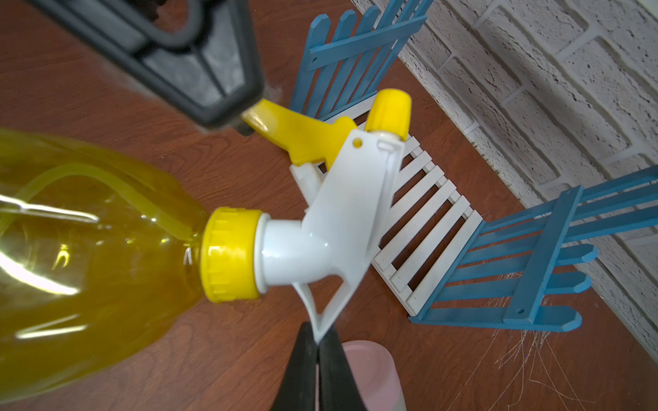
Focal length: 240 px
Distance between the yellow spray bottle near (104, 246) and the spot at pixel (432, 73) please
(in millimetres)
616mm
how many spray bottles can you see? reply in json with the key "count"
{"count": 1}
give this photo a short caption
gripper reaching a yellow spray bottle
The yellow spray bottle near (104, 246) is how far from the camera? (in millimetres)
70mm
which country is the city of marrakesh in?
morocco
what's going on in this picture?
a gripper is at a spray bottle of yellow liquid above a brown wood-look surface, with a small blue and white slatted piece of furniture, a pink object and a white brick wall behind it.
